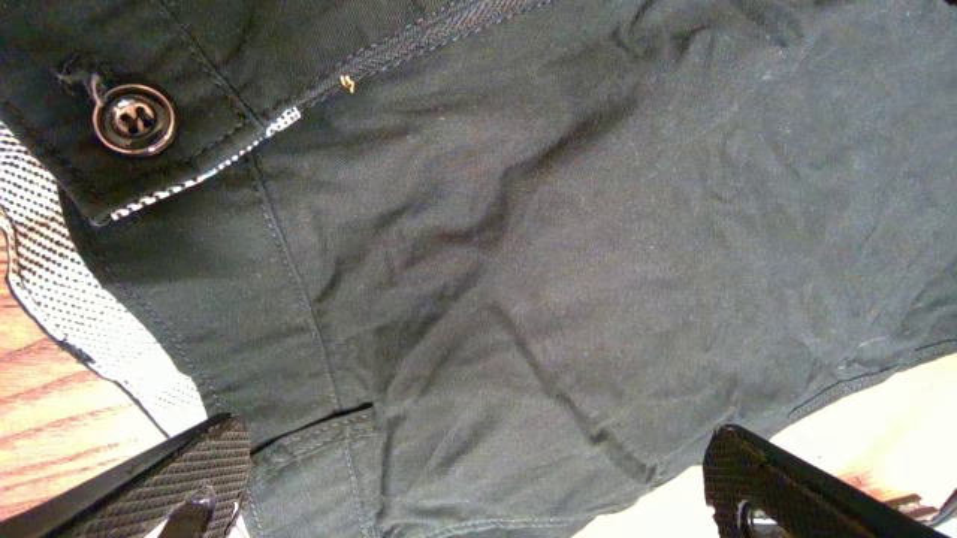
Within the frame, could more equal-width items be lined up side by side to the right of the metal button located at (135,117) than to its left? yes
Should a hand pushing the metal button located at (135,117) toward the gripper rest on its left side, camera's view? yes
